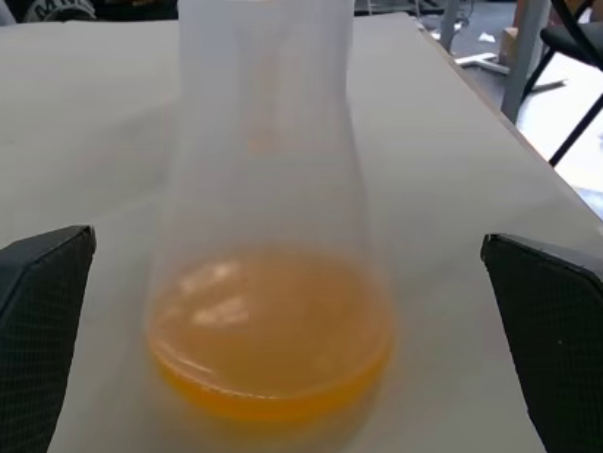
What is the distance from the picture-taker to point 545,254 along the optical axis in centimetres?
8.7

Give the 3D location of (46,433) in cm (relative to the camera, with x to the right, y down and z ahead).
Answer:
(-3.4, 2.7, 7.4)

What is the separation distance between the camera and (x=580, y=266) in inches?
3.12

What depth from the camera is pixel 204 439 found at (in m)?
0.183

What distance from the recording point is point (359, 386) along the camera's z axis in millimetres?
203

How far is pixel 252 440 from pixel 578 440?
0.125 m

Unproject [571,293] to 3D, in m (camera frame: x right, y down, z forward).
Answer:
(0.035, 0.009, 0.079)

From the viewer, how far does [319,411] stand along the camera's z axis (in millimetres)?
196

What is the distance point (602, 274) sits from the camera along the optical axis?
7.7 centimetres

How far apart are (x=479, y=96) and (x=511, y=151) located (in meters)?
0.096

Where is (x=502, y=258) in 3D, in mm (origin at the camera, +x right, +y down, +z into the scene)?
(34, 5, 101)

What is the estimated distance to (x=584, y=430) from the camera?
0.248 ft

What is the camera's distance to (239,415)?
19.0cm

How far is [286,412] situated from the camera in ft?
0.629
